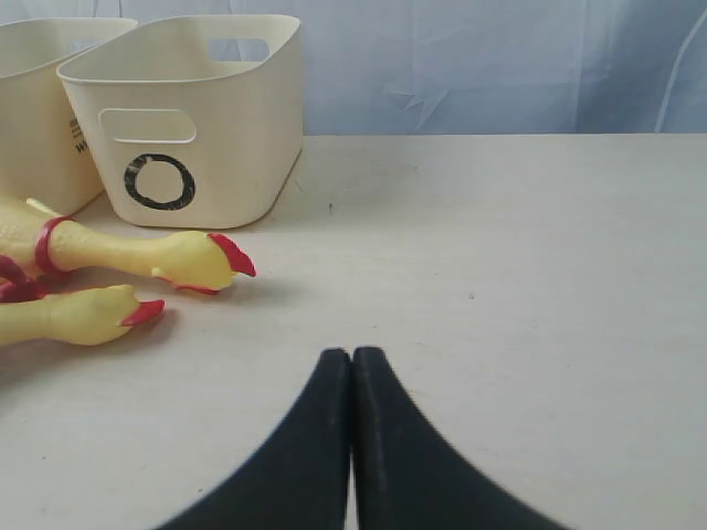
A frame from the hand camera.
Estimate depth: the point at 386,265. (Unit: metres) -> About 0.453 metres from the camera.
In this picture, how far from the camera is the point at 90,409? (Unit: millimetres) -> The point at 90,409 sits about 341 millimetres away.
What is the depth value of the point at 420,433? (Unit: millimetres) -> Estimated at 82 millimetres.
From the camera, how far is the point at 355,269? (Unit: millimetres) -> The camera is 448 millimetres from the point at 355,269.
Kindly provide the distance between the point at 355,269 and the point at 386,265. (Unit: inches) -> Estimated: 1.0 inches.
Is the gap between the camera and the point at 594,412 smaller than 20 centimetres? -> No
